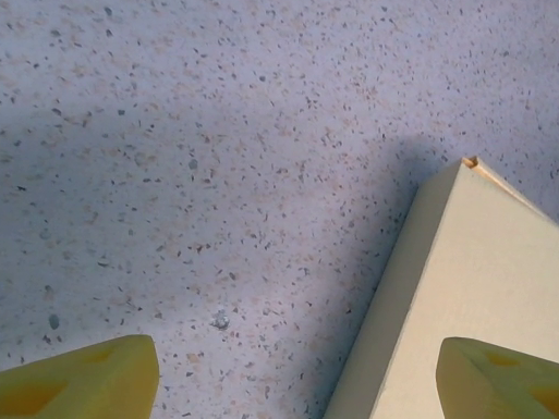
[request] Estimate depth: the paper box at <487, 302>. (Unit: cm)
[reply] The paper box at <487, 302> sits about 18.6 cm away.
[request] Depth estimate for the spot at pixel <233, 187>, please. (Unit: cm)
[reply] 20.2 cm or so.
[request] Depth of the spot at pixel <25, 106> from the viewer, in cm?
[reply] The depth is 17.7 cm.
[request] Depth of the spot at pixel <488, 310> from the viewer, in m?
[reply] 0.185 m from the camera.
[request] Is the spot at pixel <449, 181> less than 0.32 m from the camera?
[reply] yes
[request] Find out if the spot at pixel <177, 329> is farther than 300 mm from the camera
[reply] no
